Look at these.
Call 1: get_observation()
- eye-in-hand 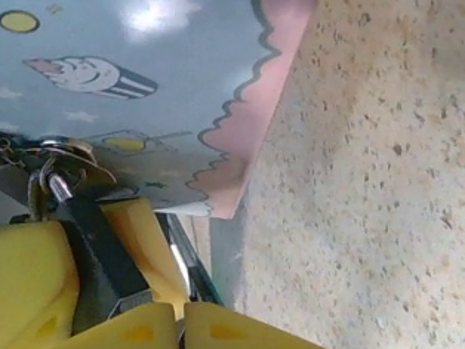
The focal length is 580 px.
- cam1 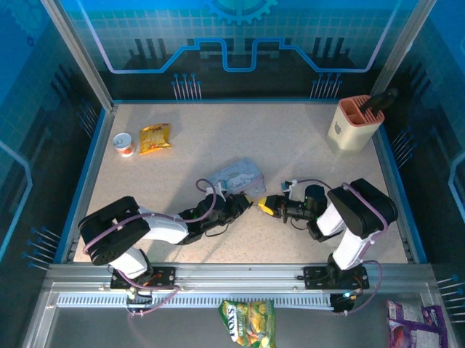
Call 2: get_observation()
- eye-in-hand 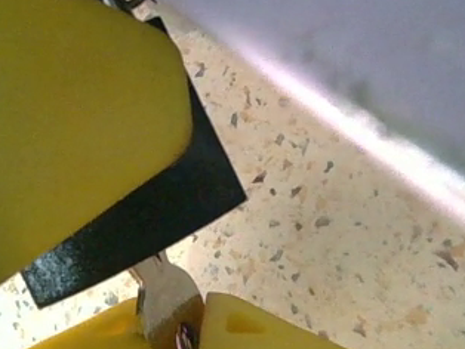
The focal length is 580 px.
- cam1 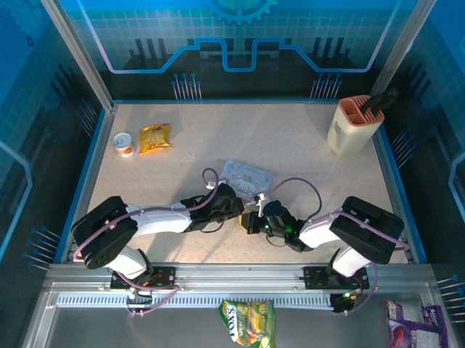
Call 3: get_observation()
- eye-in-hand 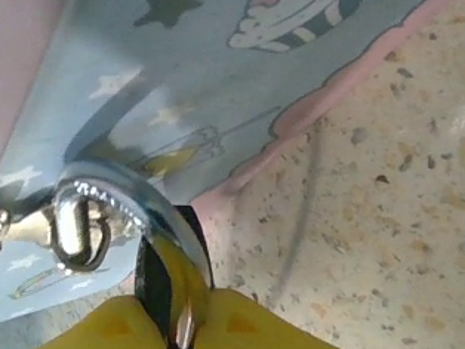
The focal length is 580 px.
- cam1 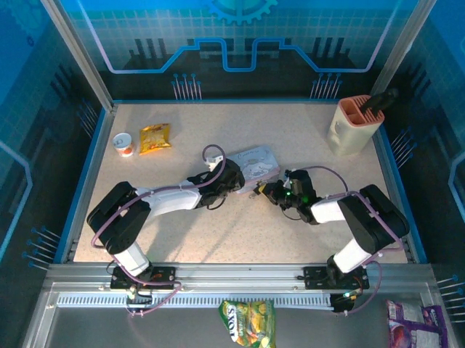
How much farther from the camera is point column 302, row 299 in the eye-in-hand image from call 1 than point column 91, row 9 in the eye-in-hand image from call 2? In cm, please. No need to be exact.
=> 21
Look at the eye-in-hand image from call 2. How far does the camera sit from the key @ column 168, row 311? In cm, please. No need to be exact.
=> 9
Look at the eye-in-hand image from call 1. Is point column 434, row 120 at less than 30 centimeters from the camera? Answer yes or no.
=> Yes
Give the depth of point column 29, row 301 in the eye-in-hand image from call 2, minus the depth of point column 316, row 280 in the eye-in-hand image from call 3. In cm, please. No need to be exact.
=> 4
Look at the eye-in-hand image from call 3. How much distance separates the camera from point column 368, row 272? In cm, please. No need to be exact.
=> 11
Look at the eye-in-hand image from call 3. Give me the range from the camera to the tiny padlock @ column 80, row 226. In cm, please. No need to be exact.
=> 9
